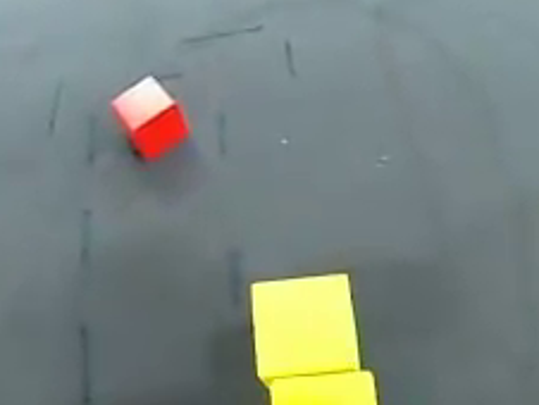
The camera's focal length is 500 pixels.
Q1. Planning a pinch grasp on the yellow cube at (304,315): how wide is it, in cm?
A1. The span of the yellow cube at (304,315) from edge to edge is 3.0 centimetres.

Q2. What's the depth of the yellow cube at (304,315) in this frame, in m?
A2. Measured from the camera, the yellow cube at (304,315) is 0.153 metres away.

